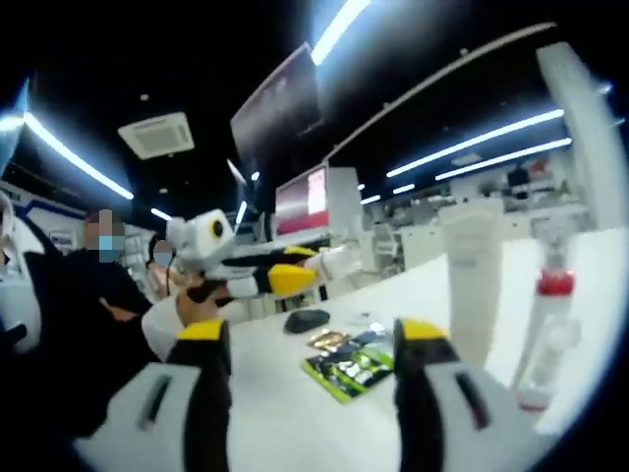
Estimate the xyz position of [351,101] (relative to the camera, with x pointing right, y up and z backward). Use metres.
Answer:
(0.569, 1.933, -2.546)

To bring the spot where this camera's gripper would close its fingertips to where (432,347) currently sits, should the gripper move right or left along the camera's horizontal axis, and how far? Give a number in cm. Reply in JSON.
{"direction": "right", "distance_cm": 4.3}

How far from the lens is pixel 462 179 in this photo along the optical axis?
13.545 ft

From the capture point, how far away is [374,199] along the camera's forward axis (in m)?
5.484

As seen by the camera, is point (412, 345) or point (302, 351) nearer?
point (412, 345)

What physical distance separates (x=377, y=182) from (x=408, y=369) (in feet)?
18.998

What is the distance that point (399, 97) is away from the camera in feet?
7.747

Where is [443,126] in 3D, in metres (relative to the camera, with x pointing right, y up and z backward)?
(2.582, 2.109, -3.050)

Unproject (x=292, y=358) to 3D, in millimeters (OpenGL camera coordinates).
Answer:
(-32, -200, -285)

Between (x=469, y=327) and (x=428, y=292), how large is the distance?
14.38 inches

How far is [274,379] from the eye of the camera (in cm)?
23.2

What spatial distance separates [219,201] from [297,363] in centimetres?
538.0

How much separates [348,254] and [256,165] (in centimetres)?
81.5

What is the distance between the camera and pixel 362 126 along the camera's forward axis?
3.251 meters

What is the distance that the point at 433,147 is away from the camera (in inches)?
157.45

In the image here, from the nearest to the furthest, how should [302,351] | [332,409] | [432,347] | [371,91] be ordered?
[432,347], [332,409], [302,351], [371,91]

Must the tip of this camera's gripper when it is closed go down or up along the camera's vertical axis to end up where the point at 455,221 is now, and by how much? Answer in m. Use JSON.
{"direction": "up", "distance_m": 0.065}

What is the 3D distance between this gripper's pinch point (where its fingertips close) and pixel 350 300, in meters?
0.429

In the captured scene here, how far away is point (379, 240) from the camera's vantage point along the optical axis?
3.477m

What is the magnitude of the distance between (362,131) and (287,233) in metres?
3.349

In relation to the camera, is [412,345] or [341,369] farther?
[341,369]

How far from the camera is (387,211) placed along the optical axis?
5.348m

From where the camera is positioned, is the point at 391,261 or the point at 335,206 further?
the point at 335,206

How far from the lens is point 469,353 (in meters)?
0.116

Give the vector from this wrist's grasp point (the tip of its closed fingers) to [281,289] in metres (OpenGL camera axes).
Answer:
(-0.046, -0.008, -0.098)

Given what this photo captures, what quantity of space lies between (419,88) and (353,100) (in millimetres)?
1007

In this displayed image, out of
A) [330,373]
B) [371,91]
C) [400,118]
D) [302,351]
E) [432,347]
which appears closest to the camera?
[432,347]
